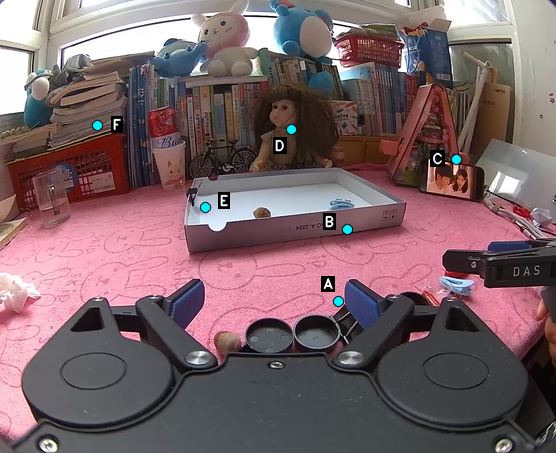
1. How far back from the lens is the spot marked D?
546 mm
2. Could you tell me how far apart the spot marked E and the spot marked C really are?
544 mm
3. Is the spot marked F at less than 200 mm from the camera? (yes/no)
No
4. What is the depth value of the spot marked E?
416 mm
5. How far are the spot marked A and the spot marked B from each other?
134 mm
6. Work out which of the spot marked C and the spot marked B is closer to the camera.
The spot marked B
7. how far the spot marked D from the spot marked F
452 mm
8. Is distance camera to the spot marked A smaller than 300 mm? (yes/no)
Yes
